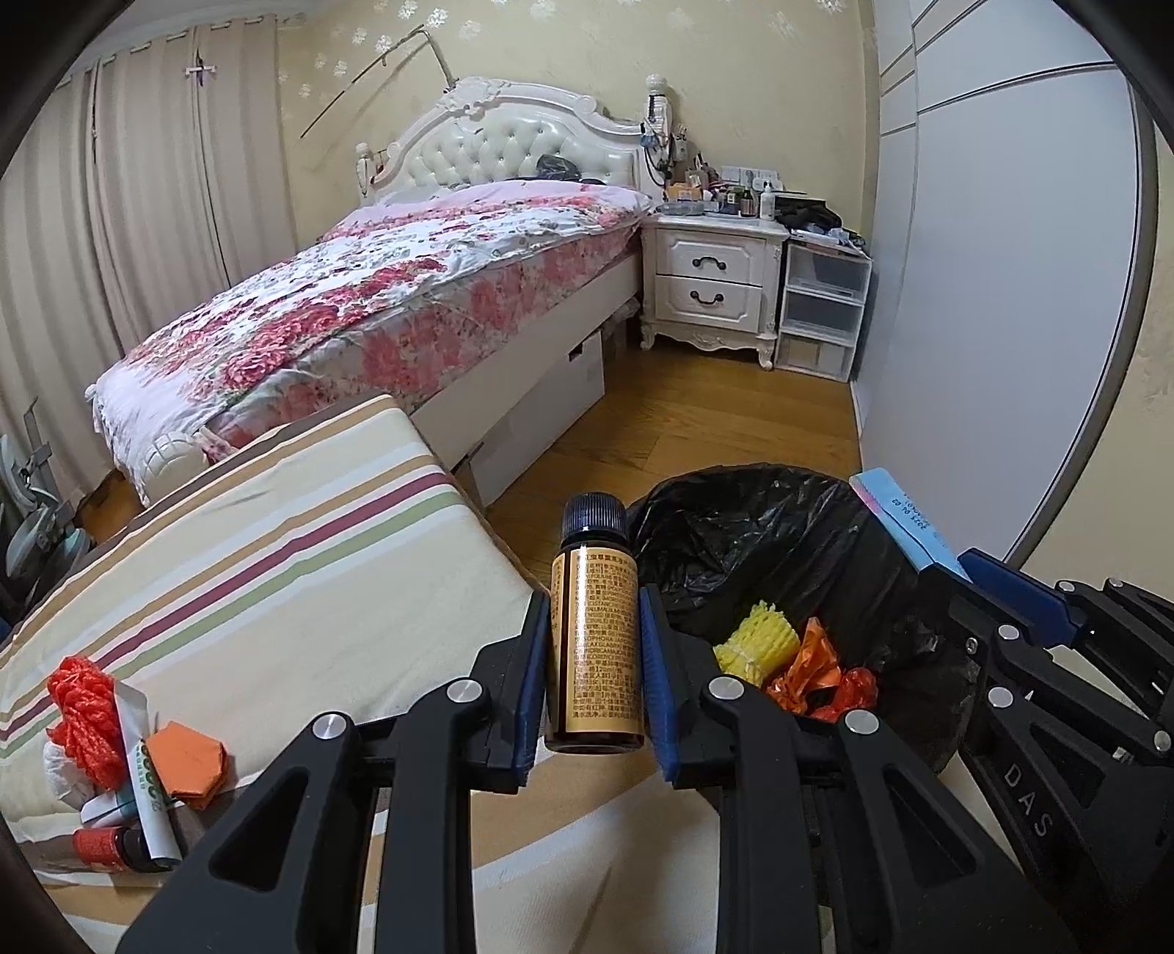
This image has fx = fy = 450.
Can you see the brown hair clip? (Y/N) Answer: N.
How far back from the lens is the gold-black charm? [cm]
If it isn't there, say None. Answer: None
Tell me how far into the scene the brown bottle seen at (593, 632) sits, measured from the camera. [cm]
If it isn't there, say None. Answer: 10
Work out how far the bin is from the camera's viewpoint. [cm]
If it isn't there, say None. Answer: 34
